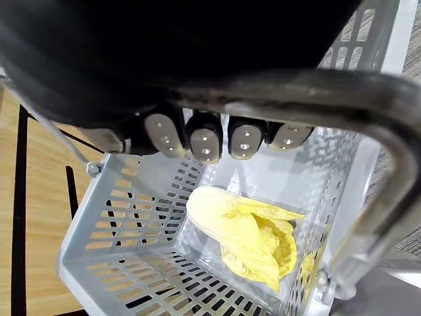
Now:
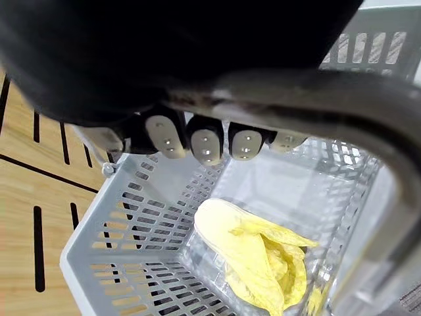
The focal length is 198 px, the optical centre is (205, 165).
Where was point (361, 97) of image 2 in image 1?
on the gripper
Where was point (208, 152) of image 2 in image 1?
on the gripper
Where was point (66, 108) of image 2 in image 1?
on the gripper
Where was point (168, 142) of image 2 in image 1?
on the gripper
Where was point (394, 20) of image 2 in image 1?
out of view
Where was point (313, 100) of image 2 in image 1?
on the gripper
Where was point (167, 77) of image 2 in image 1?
on the gripper
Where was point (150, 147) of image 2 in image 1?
on the gripper
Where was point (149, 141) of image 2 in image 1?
on the gripper
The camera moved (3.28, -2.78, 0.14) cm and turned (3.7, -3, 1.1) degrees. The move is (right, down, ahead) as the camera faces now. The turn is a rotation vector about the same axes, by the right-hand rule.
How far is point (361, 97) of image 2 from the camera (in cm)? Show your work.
In image 1: it moves with the camera, so can't triangulate
Depth: about 3.9 cm
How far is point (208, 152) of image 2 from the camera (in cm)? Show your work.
In image 1: it moves with the camera, so can't triangulate
Depth: about 9.3 cm
